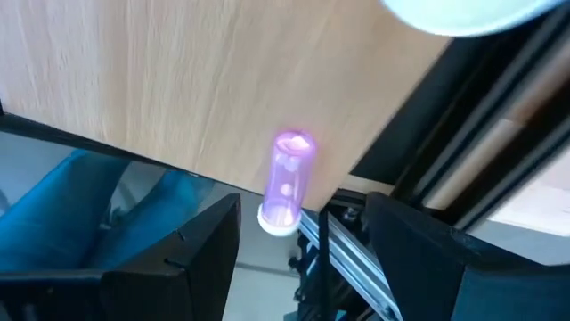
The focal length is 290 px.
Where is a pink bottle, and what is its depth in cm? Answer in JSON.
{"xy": [287, 181], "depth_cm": 17.2}
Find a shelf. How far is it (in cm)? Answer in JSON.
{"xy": [179, 81], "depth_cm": 14.7}
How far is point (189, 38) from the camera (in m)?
0.13
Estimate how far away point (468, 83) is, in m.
0.18
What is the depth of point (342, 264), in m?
0.21
